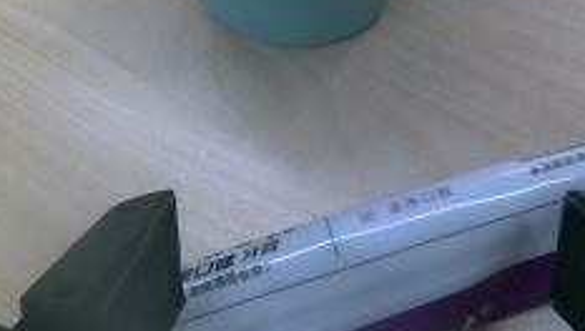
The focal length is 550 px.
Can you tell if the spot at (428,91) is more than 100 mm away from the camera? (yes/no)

yes

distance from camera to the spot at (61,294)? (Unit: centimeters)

6.6 cm

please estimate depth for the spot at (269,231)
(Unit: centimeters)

14.3 cm

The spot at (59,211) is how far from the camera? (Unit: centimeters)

15.2 cm

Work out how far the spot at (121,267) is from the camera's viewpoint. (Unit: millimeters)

73 mm

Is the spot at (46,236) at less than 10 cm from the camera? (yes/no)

no

